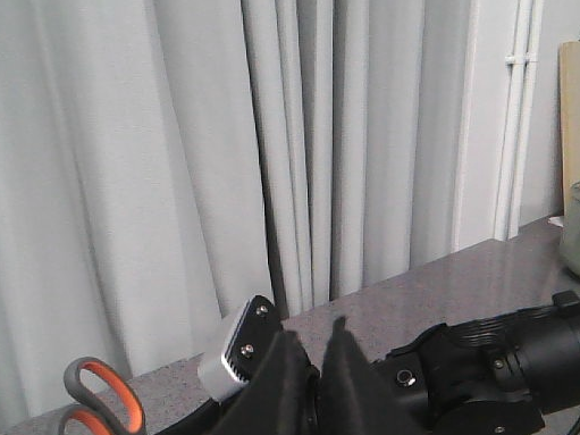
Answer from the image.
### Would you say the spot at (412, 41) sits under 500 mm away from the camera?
nope

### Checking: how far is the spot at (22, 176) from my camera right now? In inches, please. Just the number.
21.8

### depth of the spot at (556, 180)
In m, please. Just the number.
1.159

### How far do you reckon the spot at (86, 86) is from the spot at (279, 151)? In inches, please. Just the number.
10.0

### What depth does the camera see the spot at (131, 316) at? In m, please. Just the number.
0.659

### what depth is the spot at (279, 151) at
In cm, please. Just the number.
73.8

